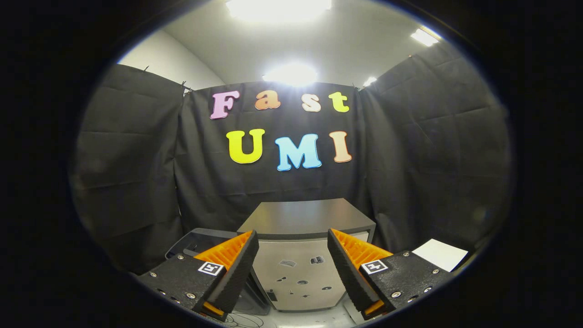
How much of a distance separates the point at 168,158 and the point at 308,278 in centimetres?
127.7

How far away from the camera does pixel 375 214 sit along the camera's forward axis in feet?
3.342

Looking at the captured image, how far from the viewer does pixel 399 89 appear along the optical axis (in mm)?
770

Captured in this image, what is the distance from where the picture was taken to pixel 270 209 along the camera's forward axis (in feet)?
1.783

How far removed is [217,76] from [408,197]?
3321 mm

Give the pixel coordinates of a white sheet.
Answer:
[439, 254]

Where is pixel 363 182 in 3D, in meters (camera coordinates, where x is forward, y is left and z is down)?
(1.166, -0.577, 0.120)

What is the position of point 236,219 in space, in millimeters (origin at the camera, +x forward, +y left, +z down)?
(1088, 479, 464)

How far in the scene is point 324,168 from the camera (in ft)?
3.850

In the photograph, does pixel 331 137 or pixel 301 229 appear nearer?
pixel 301 229

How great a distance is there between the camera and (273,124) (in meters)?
1.195

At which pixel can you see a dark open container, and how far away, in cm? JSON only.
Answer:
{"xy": [200, 241], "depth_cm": 58.6}

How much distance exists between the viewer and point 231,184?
1.111 metres

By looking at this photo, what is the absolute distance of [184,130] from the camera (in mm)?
976

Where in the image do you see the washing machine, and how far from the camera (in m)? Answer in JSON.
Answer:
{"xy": [303, 255], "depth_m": 0.366}

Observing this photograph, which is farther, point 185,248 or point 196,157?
point 196,157

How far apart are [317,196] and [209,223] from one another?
928mm

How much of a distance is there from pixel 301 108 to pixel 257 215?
109.5 cm

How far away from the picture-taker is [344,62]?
6.411ft

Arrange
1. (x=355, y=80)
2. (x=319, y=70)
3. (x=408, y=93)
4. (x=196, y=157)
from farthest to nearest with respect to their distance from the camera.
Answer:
1. (x=355, y=80)
2. (x=319, y=70)
3. (x=196, y=157)
4. (x=408, y=93)
